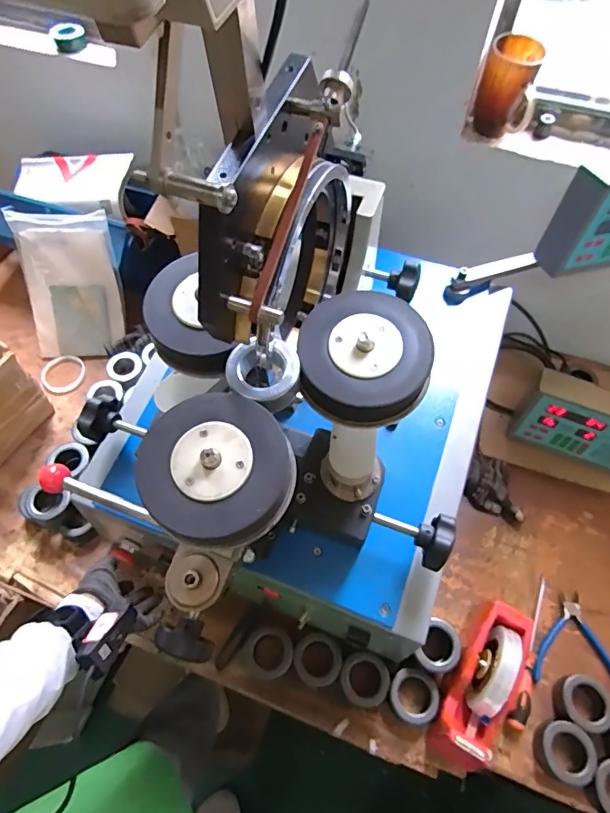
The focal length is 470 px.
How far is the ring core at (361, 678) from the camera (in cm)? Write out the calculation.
Endpoints: (364, 652), (364, 708)
Real size ≈ 8.3 cm
Size in the image = 708 - 652 = 56 px
Depth = focal length × real size / size in the image = 470 × 8.3 / 56 = 69.7 cm
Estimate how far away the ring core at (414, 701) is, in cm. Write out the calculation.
Endpoints: (414, 668), (414, 726)
Real size ≈ 8.4 cm
Size in the image = 726 - 668 = 58 px
Depth = focal length × real size / size in the image = 470 × 8.4 / 58 = 68.1 cm
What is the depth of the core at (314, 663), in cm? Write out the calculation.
Endpoints: (317, 632), (317, 688)
Real size ≈ 8.3 cm
Size in the image = 688 - 632 = 56 px
Depth = focal length × real size / size in the image = 470 × 8.3 / 56 = 69.7 cm
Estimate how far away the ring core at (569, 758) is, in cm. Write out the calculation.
Endpoints: (566, 721), (567, 785)
Real size ≈ 8.7 cm
Size in the image = √((567 - 566)² + (785 - 721)²) = 64 px
Depth = focal length × real size / size in the image = 470 × 8.7 / 64 = 63.9 cm
